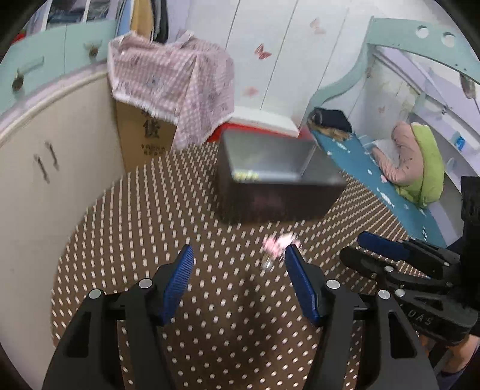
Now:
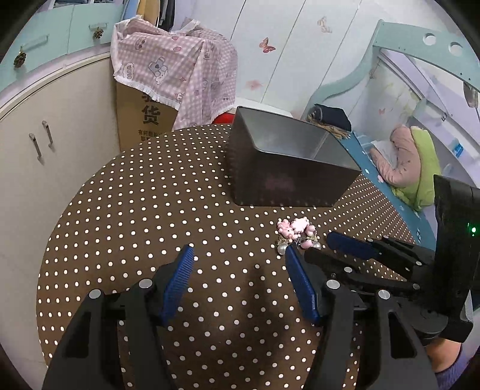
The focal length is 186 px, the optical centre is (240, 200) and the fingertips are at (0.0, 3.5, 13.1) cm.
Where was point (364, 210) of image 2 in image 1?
[358, 218]
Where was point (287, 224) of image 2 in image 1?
[272, 241]
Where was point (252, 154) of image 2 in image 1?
[231, 182]
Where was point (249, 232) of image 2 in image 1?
[236, 249]
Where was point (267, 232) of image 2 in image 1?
[253, 249]
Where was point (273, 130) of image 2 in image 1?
[255, 154]
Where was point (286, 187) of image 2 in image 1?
[274, 204]
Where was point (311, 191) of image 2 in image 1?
[299, 206]
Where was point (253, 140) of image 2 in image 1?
[232, 169]
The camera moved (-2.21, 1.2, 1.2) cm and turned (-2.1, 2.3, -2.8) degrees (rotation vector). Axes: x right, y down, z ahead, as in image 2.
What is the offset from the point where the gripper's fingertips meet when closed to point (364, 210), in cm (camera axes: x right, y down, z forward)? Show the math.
In image 1: (358, 218)
Lens distortion: too large to triangulate
Estimated depth ≈ 25.4 cm
Right of the camera ≈ 20.1 cm
Down from the camera ≈ 1.5 cm
Offset = (right, down, depth) - fingertips = (20.1, 1.5, 25.4) - (0.0, 3.5, 13.1) = (20.1, -2.0, 12.3) cm
Is that point where the fingertips would close? no
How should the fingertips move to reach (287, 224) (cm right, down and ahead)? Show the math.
In image 1: (272, 241)
Lens distortion: small
With the camera's turn undone = (272, 241) rotated by (2.1, -2.3, 2.8) degrees = (262, 235)
Disparity in x = 262 - 287 = -25 px
Pixels from centre = 262 - 240 = 22 px
Depth = (focal length · move right - pixels from centre · move ahead) / disparity = (186 · (-2.21) - 22 · 1.2) / (-25) = (-411.06 - 26.4) / (-25) = -437.46 / (-25) = 17.5 cm
Right of the camera ≈ 4.6 cm
Down from the camera ≈ 2.3 cm
Offset = (right, down, depth) - fingertips = (4.6, 2.3, 17.5) - (0.0, 3.5, 13.1) = (4.6, -1.2, 4.4) cm
Is that point where the fingertips would close? no
